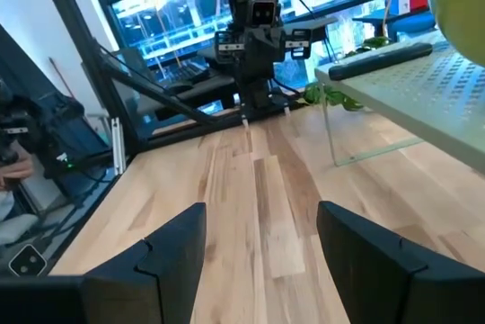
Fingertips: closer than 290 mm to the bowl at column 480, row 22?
Yes.
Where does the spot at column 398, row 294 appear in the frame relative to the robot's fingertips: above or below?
Below.
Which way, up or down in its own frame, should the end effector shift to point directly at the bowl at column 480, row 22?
Up.
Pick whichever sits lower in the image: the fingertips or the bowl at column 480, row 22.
The fingertips.
